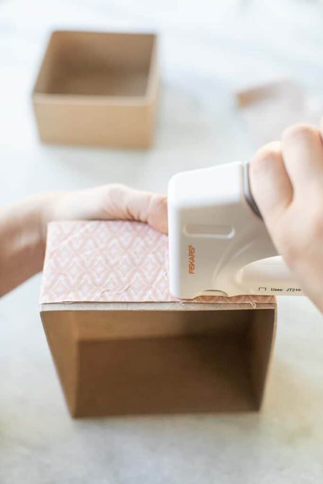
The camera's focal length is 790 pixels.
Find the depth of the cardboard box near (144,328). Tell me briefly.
It's 516 millimetres away.

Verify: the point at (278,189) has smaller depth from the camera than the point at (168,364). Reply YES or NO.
YES

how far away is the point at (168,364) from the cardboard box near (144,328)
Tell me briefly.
28 millimetres or so.

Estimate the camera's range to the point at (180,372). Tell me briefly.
Looks like 507 millimetres.

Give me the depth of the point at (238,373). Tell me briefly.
Roughly 503 millimetres from the viewpoint.

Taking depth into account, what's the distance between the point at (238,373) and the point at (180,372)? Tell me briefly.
Approximately 37 millimetres.

